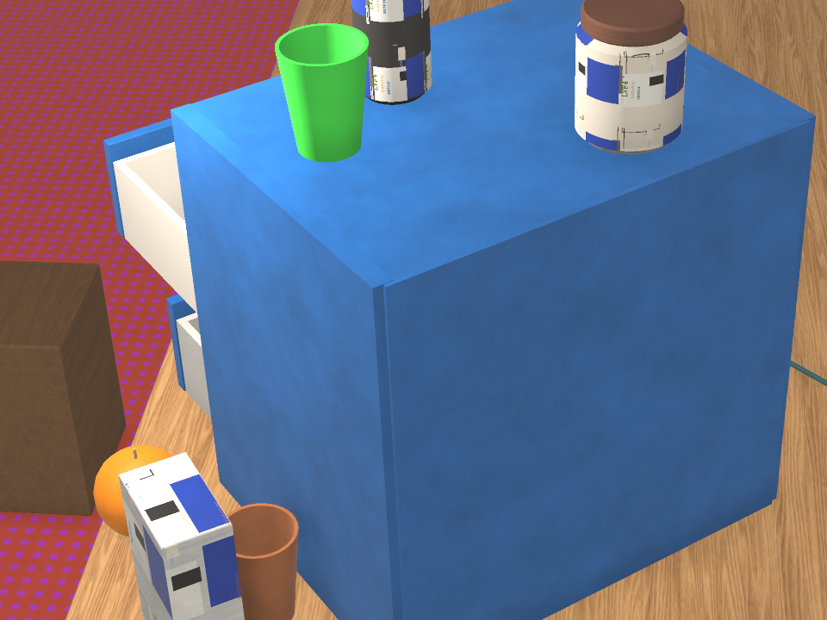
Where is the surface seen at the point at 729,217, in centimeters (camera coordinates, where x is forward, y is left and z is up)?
(136.5, -24.1, 7.1)

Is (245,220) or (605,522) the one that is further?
(605,522)

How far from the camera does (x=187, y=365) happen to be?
5.555 ft

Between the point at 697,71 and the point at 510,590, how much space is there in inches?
17.42

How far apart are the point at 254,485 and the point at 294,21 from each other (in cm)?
101.5

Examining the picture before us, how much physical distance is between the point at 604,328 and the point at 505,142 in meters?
0.159

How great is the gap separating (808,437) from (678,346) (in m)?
0.311

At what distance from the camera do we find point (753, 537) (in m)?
1.551

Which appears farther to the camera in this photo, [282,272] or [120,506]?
[120,506]

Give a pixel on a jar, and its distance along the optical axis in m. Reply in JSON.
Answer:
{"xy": [630, 74], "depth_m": 1.289}

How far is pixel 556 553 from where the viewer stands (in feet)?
4.749

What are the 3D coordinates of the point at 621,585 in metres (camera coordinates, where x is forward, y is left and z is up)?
(1.510, -0.176, -0.232)

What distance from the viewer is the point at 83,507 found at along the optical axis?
2.966 meters

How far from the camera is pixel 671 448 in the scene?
4.807ft

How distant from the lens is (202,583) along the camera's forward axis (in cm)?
137.4

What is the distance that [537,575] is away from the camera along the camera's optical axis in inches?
57.01

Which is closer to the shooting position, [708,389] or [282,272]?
[282,272]

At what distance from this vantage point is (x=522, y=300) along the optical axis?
1.283m
